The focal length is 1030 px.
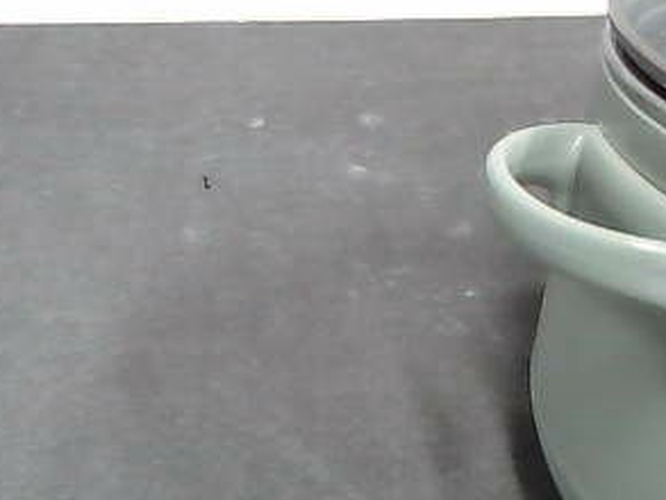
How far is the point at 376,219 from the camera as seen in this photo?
18.75 inches

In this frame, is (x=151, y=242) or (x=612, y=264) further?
(x=151, y=242)

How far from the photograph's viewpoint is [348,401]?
0.353 meters

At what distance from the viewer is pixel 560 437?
27.2cm

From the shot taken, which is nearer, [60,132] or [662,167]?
[662,167]

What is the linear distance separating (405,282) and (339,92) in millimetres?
225

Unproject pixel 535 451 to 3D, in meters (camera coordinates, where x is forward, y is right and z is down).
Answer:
(0.332, 0.066, 0.065)

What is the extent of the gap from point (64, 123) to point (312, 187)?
0.157m

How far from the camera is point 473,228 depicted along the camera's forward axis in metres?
0.470

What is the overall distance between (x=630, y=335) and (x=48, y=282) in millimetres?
264

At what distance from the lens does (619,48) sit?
9.87 inches

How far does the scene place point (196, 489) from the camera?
1.025 feet

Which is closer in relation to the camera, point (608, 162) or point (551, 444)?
point (608, 162)

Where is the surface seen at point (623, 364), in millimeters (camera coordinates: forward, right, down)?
(236, 67, 26)

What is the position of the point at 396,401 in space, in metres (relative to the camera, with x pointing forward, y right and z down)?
(0.354, 0.022, 0.052)

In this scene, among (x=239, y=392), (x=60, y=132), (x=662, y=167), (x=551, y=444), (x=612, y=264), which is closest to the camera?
(x=612, y=264)

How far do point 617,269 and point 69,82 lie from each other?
19.49 inches

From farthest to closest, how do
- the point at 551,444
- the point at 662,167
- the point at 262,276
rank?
the point at 262,276 → the point at 551,444 → the point at 662,167

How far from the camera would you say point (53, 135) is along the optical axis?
1.838 ft

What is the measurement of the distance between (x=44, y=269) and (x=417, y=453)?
0.618 feet

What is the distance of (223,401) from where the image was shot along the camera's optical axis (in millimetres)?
352

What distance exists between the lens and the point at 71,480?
31.5 cm

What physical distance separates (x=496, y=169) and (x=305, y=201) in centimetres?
27.0
